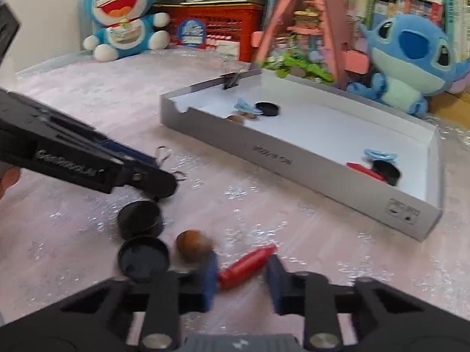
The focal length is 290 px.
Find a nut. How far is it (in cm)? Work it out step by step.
Pixel: (191, 243)
Edge pixels: (181, 258), (203, 234)
Span in the image = √((203 - 181)² + (258 - 234)²) = 33 px
Real span ≈ 2.0 cm
Depth = focal length × real span / span in the image = 290 × 2.0 / 33 = 17.6 cm
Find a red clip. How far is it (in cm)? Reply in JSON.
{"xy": [245, 265], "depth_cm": 16.5}
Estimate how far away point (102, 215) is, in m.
0.199
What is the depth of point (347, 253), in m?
0.191
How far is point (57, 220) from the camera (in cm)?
18.9
